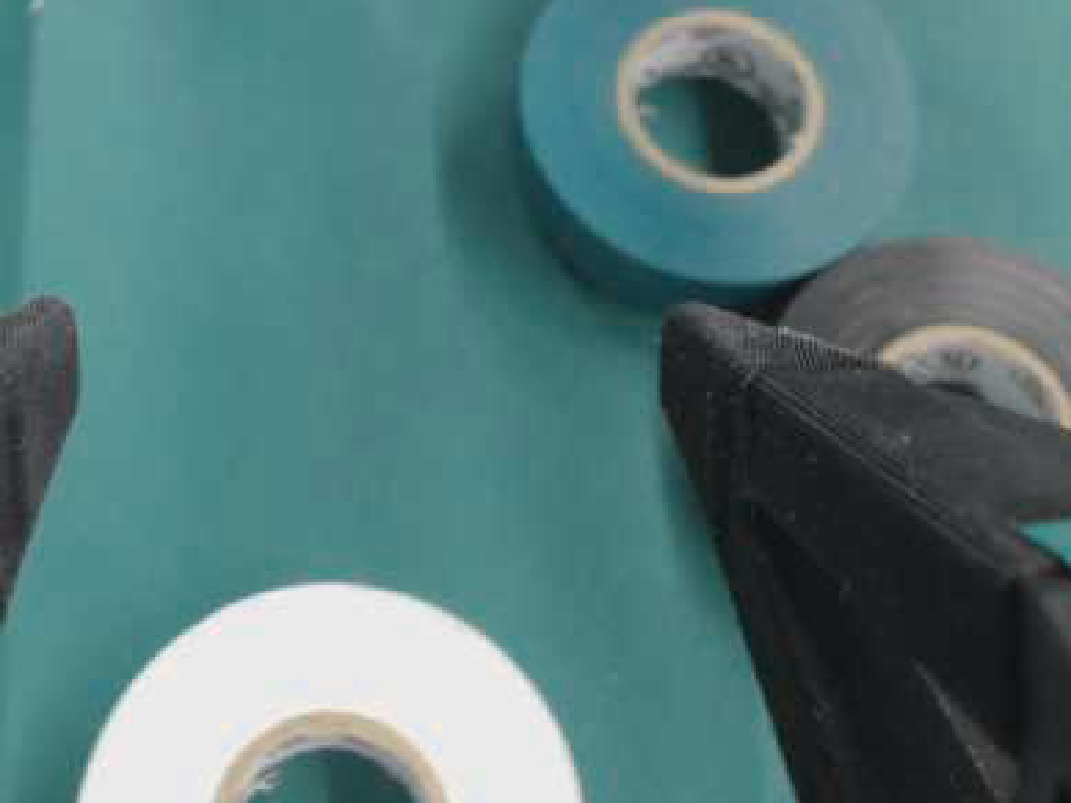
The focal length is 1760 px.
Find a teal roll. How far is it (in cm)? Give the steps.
Pixel: (658, 227)
Endpoints: (523, 121), (915, 121)
Span in pixels = 915 - 523 = 392 px
Physical span ≈ 6.9 cm
Depth = focal length * physical span / span in pixels = 1760 * 6.9 / 392 = 31.0 cm
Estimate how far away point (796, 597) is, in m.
0.136
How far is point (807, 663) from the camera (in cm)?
13.2
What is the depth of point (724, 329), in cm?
15.0
